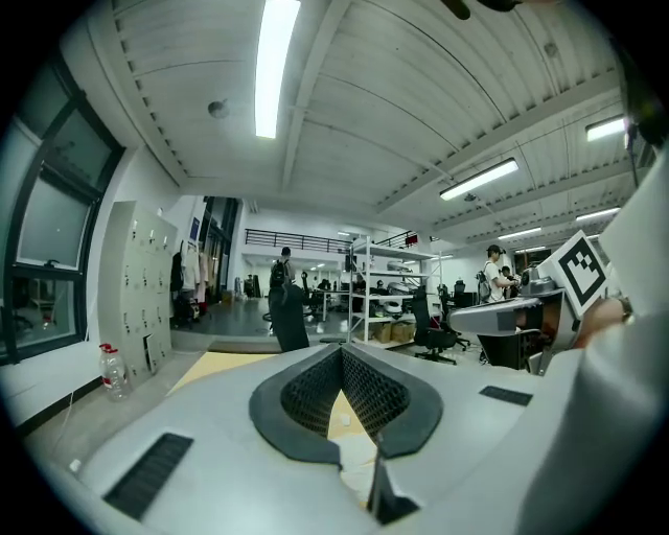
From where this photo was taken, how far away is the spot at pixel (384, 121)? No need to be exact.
It's 1.3 m away.
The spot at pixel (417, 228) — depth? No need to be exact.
Roughly 3.6 m from the viewpoint.
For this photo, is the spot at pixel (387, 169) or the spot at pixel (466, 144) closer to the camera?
It looks like the spot at pixel (466, 144) is nearer.
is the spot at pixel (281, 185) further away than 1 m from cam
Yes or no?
Yes
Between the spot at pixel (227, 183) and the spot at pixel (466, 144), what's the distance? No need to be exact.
approx 3.5 m
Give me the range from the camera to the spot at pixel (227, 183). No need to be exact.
It's 2.1 m away.
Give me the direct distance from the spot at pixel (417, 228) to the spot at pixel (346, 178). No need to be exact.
I get 2.3 m.
